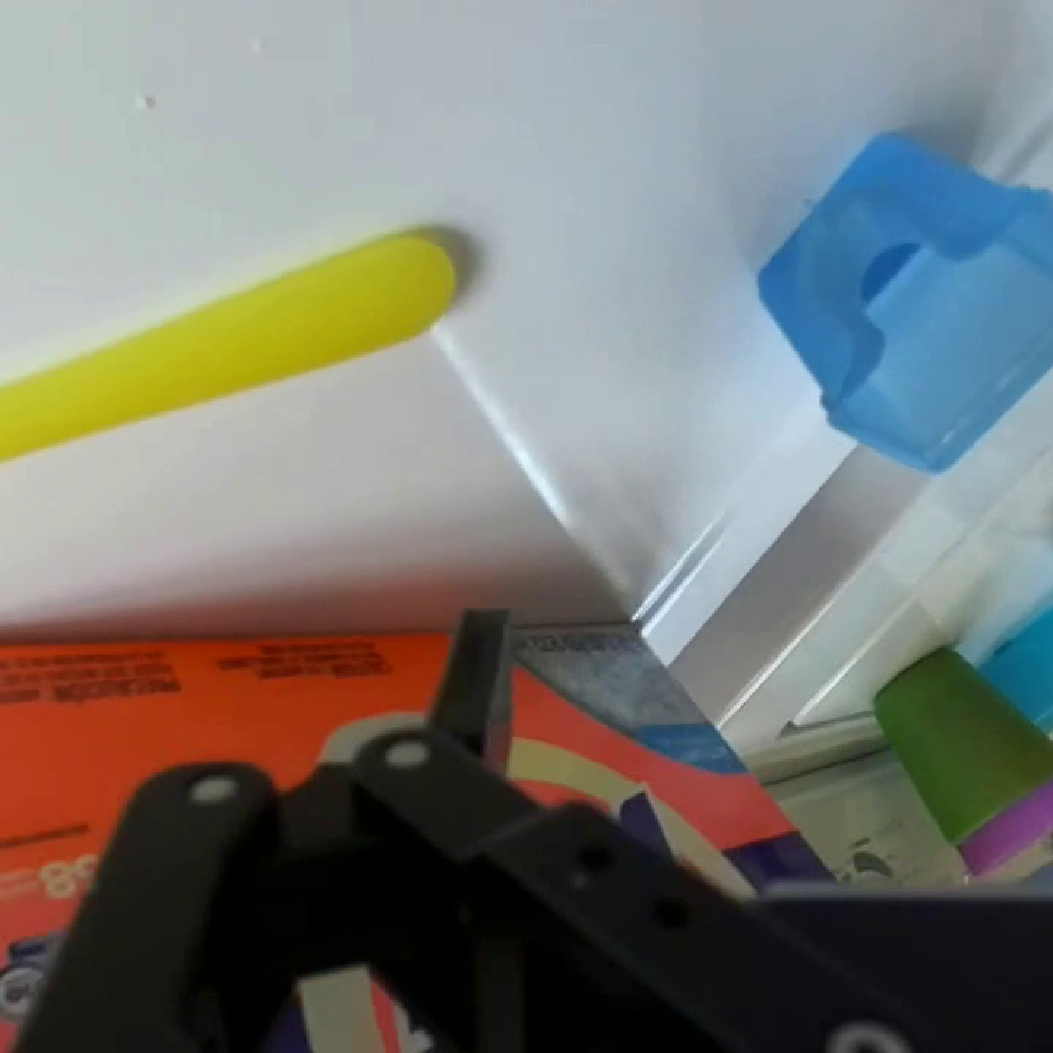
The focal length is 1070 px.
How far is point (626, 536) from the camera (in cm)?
30.7
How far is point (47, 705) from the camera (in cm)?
19.9
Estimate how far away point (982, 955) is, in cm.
8.9
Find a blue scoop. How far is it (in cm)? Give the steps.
Position in the image: (932, 282)
Edges: (826, 194), (1023, 391)
Size in pixels = √((1023 - 826)² + (391 - 194)²) = 279 px
Actual size ≈ 6.2 cm
Depth = focal length · actual size / size in pixels = 1070 · 6.2 / 279 = 23.8 cm
